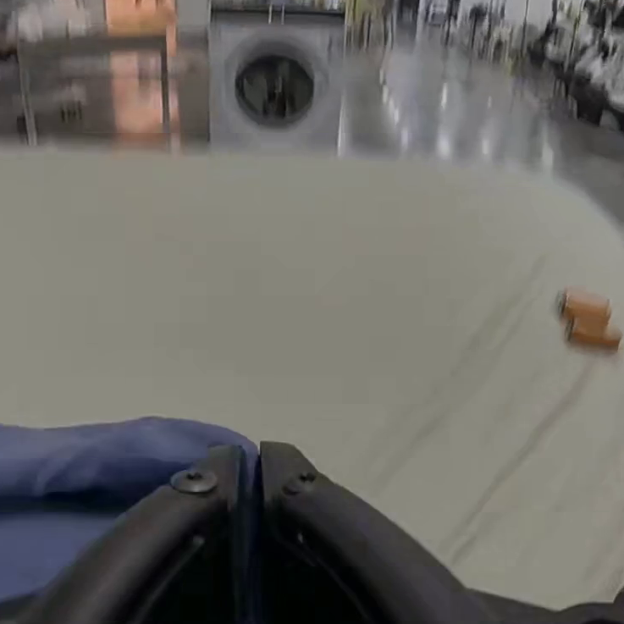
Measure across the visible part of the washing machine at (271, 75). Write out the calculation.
Physical size ≈ 58.7 cm
Edge pixels: (209, 75), (342, 77)
Size in pixels = √((342 - 209)² + (77 - 75)²) = 133 px
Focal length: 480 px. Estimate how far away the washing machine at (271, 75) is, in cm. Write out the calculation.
Distance from the camera = focal length × physical size / size in pixels = 480 × 58.7 / 133 = 211.8 cm
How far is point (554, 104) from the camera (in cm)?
458.4
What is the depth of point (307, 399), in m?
0.45
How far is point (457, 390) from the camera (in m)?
0.45
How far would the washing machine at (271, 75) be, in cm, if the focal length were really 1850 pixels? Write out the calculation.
Distance from the camera = focal length × physical size / size in pixels = 1850 × 58.7 / 133 = 816.5 cm
